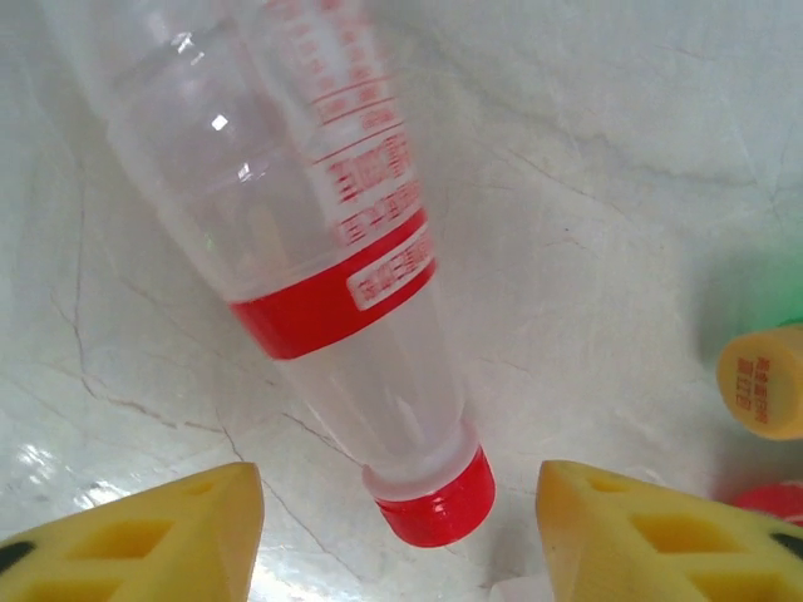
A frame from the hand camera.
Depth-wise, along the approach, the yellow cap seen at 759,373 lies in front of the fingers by 44 mm.
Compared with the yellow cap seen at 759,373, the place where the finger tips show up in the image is lower.
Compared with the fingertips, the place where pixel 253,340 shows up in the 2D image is higher.
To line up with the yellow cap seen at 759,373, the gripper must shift right.
